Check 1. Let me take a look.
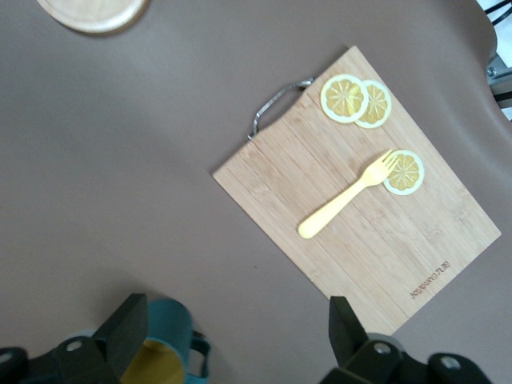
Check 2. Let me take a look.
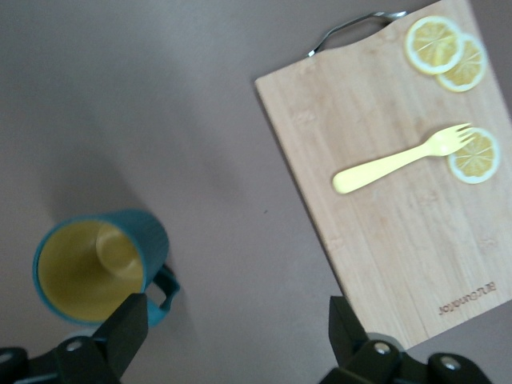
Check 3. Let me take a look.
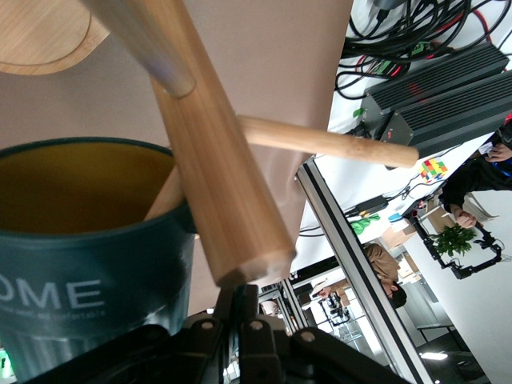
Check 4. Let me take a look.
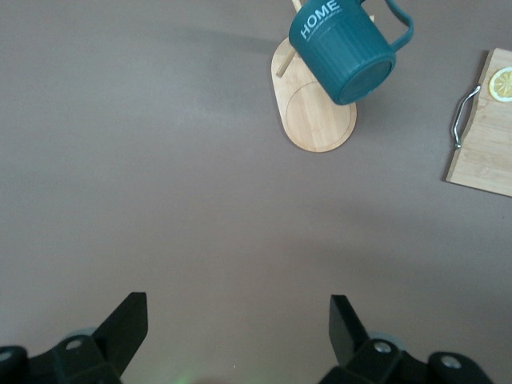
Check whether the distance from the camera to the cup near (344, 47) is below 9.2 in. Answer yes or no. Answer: No.
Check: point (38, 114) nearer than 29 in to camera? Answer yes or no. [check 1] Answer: Yes.
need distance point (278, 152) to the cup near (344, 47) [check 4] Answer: That's roughly 12 in.
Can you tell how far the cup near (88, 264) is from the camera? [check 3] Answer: Maybe 4 in.
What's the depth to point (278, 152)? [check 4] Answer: About 23 in from the camera.
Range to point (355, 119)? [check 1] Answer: It's roughly 15 in from the lens.
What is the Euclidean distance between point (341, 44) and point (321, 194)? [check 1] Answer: About 8 in.
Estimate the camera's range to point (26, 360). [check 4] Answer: 4 in from the camera.
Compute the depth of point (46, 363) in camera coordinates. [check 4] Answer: Roughly 4 in from the viewpoint.
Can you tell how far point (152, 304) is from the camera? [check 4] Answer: Somewhere near 26 in.
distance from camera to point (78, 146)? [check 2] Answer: 12 in, roughly.
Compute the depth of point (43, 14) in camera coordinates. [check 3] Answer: It's roughly 10 in from the lens.
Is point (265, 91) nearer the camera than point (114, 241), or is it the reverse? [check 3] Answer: Point (114, 241), I think.
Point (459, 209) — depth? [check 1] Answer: That's 16 in.
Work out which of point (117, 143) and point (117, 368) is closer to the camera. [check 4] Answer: That would be point (117, 368).
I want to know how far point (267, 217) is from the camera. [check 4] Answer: About 24 in.
